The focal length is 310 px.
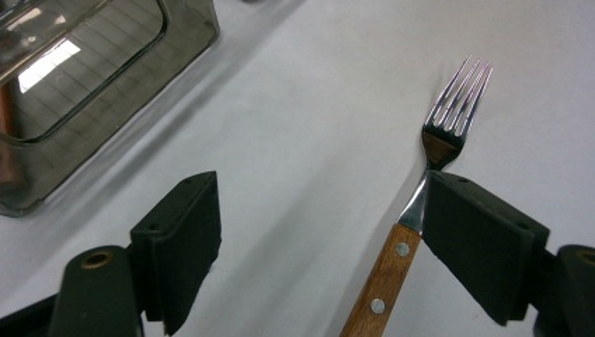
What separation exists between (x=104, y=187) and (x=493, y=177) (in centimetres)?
20.4

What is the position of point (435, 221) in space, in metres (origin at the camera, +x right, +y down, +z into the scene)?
(0.042, 0.016, 0.092)

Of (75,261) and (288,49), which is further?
(288,49)

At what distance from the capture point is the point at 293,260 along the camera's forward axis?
14.5 cm

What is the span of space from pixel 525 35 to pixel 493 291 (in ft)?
0.660

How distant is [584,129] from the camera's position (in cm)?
17.5

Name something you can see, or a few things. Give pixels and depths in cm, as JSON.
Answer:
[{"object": "riveted wooden handle", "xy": [395, 261], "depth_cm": 13.5}]

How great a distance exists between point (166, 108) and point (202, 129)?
2.5 cm

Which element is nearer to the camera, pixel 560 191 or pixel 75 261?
pixel 75 261

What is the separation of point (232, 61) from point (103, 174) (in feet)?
0.313

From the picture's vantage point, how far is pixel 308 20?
197mm

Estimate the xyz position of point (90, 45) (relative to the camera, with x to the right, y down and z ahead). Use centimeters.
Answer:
(-12.4, -7.4, 18.1)

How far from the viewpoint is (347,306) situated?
0.138 meters

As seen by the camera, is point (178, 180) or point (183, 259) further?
point (178, 180)

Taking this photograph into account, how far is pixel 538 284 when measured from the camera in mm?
65

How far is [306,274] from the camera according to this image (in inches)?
5.61

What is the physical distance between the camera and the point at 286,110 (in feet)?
0.568

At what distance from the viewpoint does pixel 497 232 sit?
0.069 meters
